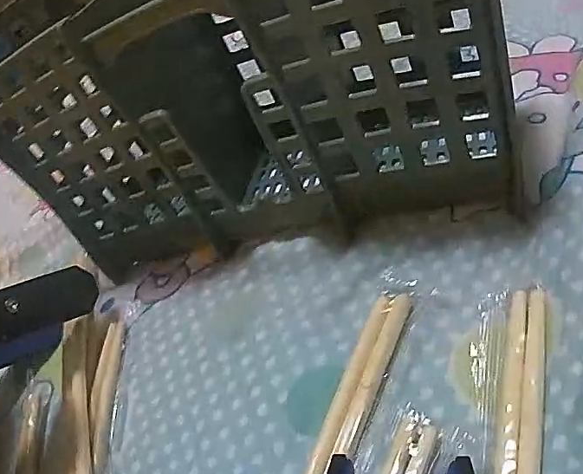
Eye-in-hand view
Estimate the camera's range to the surface at (45, 189). (Unit: cm) A rough figure will do.
20
I wonder if the surface at (323, 113) is further away from the camera than the surface at (55, 198).
no
The surface at (338, 141) and the surface at (579, 20): how much farther off is the second one in cm? A rough figure will do.
7
What's the distance to the surface at (149, 407) from the camera position in cm? A rough figure will do.
17
How far does the camera sit from the surface at (517, 73) in cm? A rough figure will do.
21
how far the surface at (517, 73) from the surface at (338, 141)
(Unit: cm) A rough figure will do.
11
